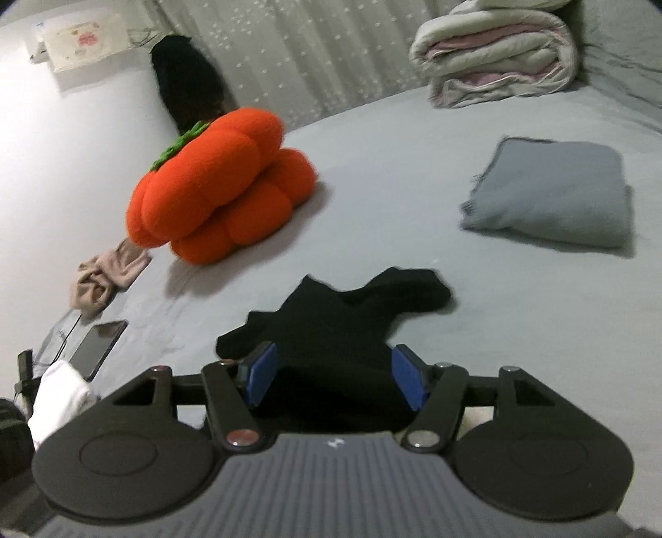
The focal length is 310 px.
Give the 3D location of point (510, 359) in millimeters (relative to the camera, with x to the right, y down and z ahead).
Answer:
(136, 65, 204)

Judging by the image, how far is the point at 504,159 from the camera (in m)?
0.328

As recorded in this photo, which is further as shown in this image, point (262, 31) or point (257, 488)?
point (262, 31)

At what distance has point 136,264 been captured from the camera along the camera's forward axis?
30.84 inches

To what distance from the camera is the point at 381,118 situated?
920 mm

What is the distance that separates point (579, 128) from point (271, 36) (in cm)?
229.9

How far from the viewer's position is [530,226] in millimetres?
267

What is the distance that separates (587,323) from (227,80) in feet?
9.058

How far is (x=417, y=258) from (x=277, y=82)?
234.2 centimetres

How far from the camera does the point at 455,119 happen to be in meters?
0.651

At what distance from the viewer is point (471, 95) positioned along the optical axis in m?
0.689

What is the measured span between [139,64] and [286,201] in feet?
8.587

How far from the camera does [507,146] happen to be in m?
0.338

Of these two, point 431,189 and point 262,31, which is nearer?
point 431,189

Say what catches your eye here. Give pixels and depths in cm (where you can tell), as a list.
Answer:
- orange pumpkin plush (219, 182): 44.4 cm
- white cloth (58, 397)
- folded quilt (497, 54): 57.9 cm
- black garment (339, 331)
- folded grey garment (555, 195): 25.0 cm
- phone (97, 348): 52.8 cm

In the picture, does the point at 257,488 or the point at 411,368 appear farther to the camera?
the point at 411,368

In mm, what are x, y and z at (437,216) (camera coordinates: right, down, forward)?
(135, -77, 383)

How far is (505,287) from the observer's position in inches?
10.11
